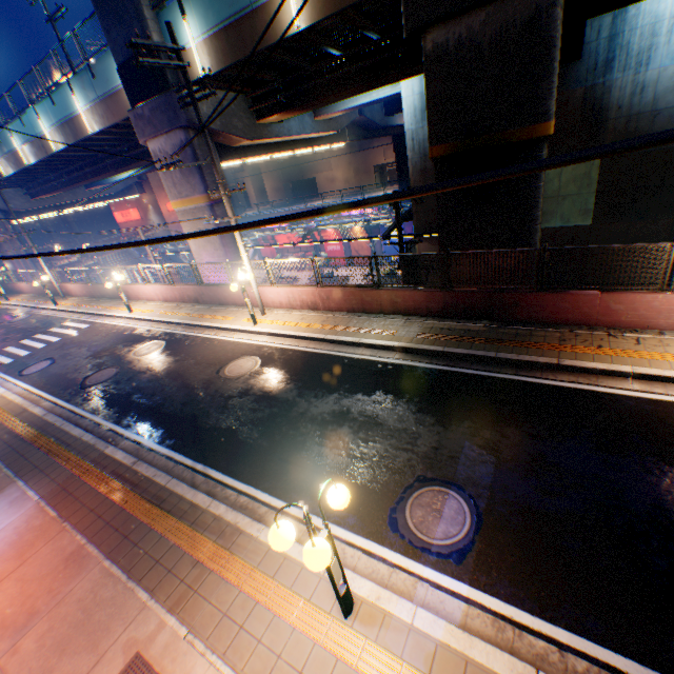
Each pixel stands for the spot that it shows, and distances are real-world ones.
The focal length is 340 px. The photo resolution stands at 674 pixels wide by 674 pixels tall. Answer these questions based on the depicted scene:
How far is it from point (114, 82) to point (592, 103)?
73.5ft

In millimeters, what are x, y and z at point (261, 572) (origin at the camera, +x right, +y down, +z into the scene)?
(-1170, 3659, 5238)

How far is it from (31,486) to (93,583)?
161 inches

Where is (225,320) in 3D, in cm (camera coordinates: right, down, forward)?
(-503, -74, 1524)

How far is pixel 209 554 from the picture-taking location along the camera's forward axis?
565 centimetres

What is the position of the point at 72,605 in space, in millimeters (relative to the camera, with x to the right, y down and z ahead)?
(-4227, 4278, 5379)

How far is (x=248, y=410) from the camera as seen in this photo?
935 cm

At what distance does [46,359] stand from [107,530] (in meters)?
13.6

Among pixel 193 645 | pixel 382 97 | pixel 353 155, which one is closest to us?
pixel 193 645

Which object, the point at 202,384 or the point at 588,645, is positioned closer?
the point at 588,645

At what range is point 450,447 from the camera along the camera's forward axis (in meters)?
6.89

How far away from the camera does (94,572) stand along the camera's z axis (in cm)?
579

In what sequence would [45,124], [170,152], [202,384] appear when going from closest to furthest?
[202,384]
[170,152]
[45,124]

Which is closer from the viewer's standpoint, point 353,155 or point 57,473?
point 57,473

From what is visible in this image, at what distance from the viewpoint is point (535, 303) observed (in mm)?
9609

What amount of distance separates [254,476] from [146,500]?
7.19 feet

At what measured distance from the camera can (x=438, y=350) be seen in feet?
31.9

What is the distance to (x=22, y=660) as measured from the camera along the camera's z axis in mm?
4820

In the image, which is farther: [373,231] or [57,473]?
[373,231]

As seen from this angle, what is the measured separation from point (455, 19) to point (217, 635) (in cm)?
1378

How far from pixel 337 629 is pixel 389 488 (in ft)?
7.78

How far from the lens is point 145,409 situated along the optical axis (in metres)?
10.4

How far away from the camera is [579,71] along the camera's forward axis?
14617mm
